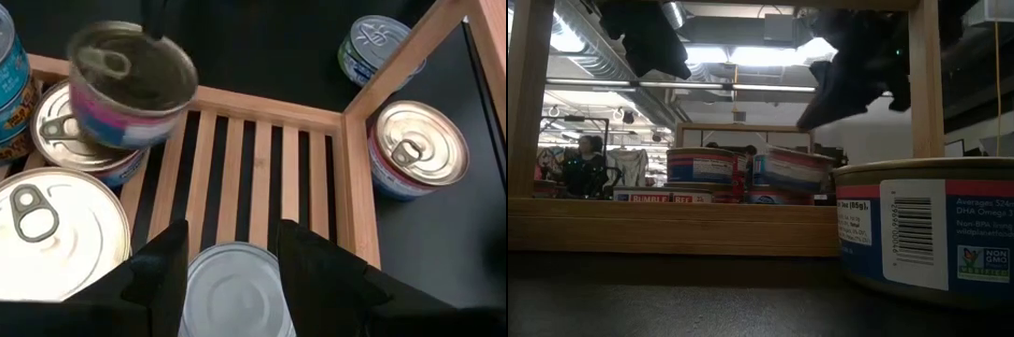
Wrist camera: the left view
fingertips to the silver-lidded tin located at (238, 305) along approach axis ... 3 inches
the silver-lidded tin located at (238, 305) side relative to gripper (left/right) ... Right
